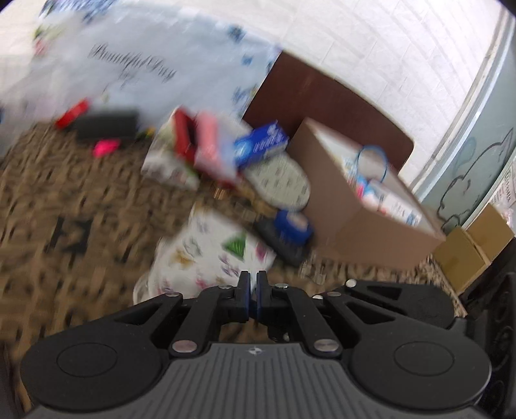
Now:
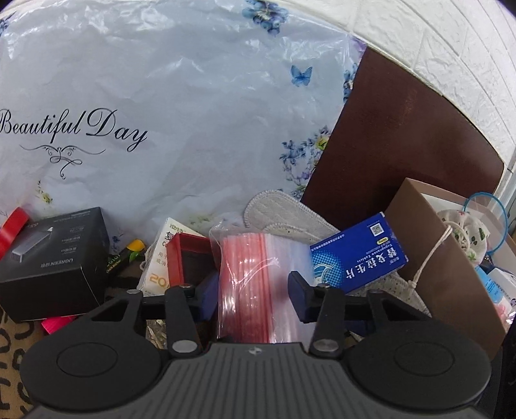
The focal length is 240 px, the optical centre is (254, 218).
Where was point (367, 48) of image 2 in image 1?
[282, 52]
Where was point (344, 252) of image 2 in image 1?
[256, 140]
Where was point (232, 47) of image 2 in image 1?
[219, 45]
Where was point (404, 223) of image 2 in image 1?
[298, 142]
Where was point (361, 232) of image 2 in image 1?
[266, 133]
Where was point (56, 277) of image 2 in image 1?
[123, 115]
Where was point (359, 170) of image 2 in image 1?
[274, 112]
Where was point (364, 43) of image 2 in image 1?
[281, 49]
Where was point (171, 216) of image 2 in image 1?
hidden
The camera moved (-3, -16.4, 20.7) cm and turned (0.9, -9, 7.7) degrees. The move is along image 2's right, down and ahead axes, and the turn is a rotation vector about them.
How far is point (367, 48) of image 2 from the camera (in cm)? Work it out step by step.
In image 1: (282, 52)
Lens distortion: too large to triangulate
Depth: about 15.4 cm
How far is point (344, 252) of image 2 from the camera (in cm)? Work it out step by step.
In image 1: (256, 140)
Lens distortion: too large to triangulate
Depth: about 20.0 cm
